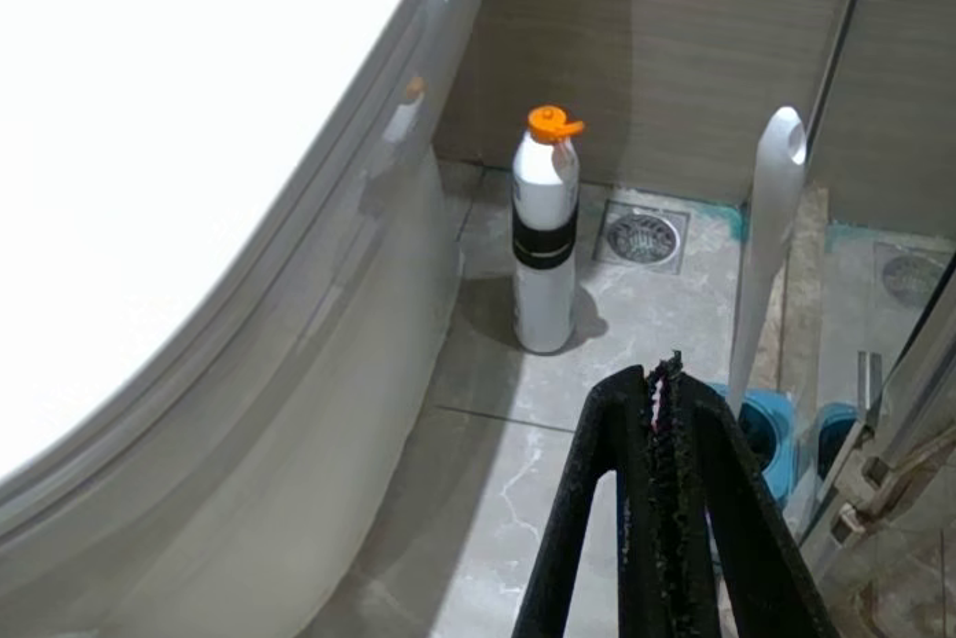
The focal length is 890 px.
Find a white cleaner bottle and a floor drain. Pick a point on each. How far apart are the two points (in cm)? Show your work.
White cleaner bottle: at (544, 162), depth ~ 73.2 cm
Floor drain: at (643, 238), depth ~ 100.7 cm
Difference across the image ~ 11.0 cm
Depth difference = 100.7 - 73.2 = 27.5 cm
Total distance = sqrt(difference across the image**2 + depth difference**2) = sqrt(11.0**2 + 27.5**2) = 29.6 cm
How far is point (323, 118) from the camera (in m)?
0.442
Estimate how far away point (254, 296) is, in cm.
41.4
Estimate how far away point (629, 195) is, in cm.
104.1
